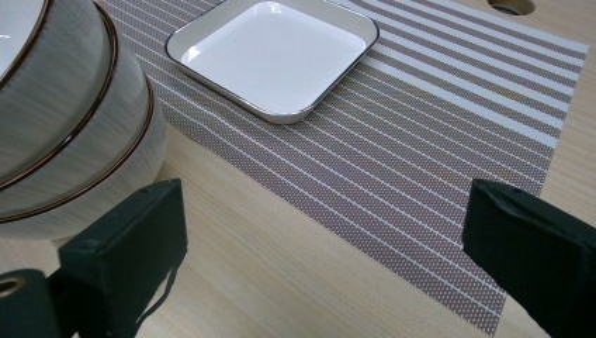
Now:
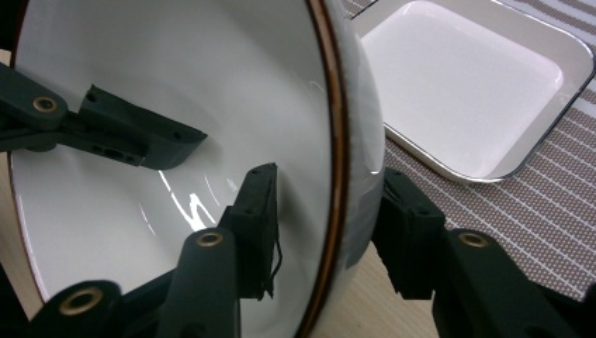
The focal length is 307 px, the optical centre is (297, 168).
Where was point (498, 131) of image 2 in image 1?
[314, 86]
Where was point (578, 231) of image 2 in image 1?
[363, 147]
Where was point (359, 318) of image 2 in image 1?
[189, 227]
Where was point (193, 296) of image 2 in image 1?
on the gripper
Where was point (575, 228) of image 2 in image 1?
[361, 145]
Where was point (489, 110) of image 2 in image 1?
[310, 73]
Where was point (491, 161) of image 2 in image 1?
[305, 106]
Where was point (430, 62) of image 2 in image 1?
[269, 43]
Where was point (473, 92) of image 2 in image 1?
[299, 61]
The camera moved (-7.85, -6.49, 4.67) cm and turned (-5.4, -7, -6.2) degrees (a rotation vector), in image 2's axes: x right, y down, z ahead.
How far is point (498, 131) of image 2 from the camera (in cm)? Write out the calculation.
Same point in image 1: (314, 86)
Lens distortion: small
Corrected for the turn = (314, 86) rotated by (5.4, 7, 6.2) degrees = (364, 57)
Parallax in x = 364 − 498 = -134 px
Pixels from centre = 364 − 297 = 67 px
Depth = (focal length × move right − pixels from centre × move ahead) / parallax = (307 × (-7.85) − 67 × 4.67) / (-134) = (-2409.95 − 312.89) / (-134) = -2722.84 / (-134) = 20.3 cm
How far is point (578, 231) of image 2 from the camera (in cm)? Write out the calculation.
Same point in image 1: (363, 147)
Lens distortion: small
Corrected for the turn = (363, 147) rotated by (5.4, 7, 6.2) degrees = (408, 126)
Parallax in x = 408 − 578 = -170 px
Pixels from centre = 408 − 297 = 111 px
Depth = (focal length × move right − pixels from centre × move ahead) / parallax = (307 × (-7.85) − 111 × 4.67) / (-170) = (-2409.95 − 518.37) / (-170) = -2928.32 / (-170) = 17.2 cm
